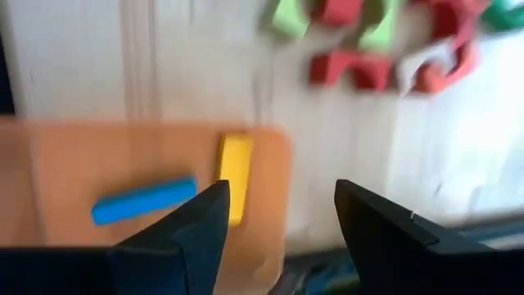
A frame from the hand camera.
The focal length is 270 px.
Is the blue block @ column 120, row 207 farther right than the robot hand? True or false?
False.
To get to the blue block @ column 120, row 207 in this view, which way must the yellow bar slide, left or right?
Left.
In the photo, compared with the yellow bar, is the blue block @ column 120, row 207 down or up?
Down.
